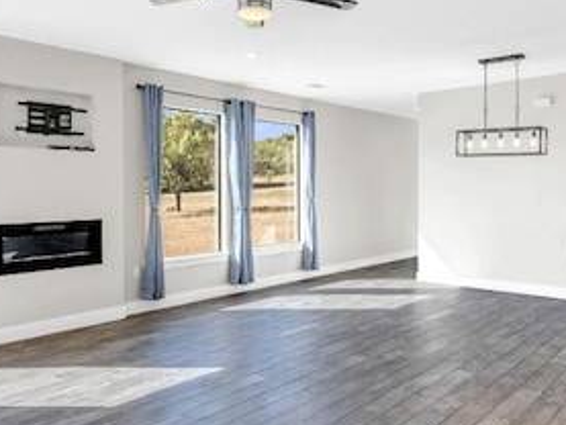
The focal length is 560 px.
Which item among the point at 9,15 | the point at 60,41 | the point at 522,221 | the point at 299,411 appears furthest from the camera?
the point at 522,221

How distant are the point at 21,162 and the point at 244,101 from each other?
9.78 feet

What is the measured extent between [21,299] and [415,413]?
3775 mm

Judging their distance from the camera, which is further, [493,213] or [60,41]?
[493,213]

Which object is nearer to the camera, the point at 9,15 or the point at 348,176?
the point at 9,15

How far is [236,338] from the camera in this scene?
522 centimetres

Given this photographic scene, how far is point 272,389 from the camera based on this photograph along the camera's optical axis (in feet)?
12.9

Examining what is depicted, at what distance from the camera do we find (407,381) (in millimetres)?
4002

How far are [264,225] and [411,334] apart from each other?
3.36 m

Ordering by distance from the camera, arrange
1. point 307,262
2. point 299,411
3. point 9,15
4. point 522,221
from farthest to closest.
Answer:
point 307,262
point 522,221
point 9,15
point 299,411

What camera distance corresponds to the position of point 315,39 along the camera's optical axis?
5001mm

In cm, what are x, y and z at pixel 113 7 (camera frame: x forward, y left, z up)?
(414, 126, 155)

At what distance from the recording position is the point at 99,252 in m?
5.84

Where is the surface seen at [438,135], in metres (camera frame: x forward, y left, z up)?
(7.71, -2.18, 1.08)

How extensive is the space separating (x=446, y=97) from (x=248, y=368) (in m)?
4.98

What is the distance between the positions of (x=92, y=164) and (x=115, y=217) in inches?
24.1

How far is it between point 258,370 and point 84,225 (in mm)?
2535

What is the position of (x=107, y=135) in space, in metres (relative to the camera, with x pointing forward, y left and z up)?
(5.88, 1.84, 0.82)

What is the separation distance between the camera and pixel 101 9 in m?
4.20

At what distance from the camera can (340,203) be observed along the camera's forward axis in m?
9.00

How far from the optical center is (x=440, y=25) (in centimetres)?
454

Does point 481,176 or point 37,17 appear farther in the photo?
point 481,176

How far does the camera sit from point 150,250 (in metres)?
6.31
